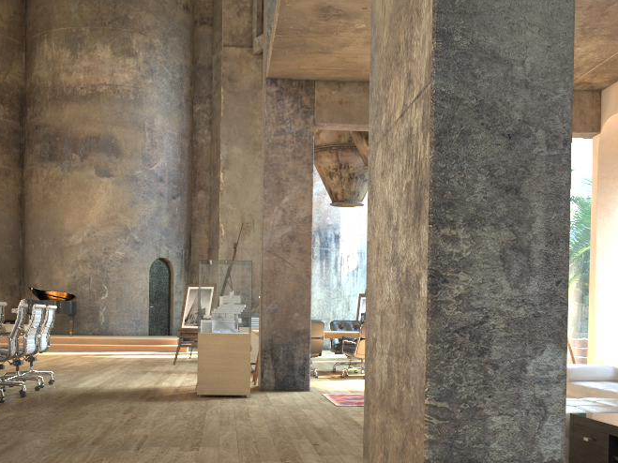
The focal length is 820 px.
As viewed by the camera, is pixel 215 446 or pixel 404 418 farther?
pixel 215 446

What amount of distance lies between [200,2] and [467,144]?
81.5 ft

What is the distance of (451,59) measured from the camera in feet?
8.55

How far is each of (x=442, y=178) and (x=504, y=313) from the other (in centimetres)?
46

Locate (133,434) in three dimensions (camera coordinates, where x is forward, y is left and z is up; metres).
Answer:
(6.09, 1.33, -1.53)

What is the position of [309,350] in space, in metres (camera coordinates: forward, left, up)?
(10.13, 0.00, -1.47)

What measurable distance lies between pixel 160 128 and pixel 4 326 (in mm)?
15872

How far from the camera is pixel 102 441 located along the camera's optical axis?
569cm

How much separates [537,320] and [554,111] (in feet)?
2.12

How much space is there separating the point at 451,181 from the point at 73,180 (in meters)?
22.0

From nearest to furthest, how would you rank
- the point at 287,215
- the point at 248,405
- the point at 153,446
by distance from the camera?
the point at 153,446 → the point at 248,405 → the point at 287,215

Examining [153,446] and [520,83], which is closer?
[520,83]

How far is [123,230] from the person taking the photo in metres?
23.4

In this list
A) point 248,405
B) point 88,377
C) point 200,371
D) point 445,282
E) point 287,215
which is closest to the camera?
point 445,282

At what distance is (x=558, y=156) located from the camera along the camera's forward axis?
261 cm

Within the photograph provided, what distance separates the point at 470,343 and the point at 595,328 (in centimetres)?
871

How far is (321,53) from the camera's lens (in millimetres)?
9488

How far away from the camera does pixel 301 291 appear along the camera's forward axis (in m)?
10.2

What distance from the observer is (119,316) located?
2312 centimetres

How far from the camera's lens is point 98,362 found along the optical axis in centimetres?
1562

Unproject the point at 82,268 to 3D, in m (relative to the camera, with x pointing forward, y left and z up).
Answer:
(23.12, 6.37, -1.04)

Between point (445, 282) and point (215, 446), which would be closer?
point (445, 282)

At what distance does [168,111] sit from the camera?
24573 millimetres
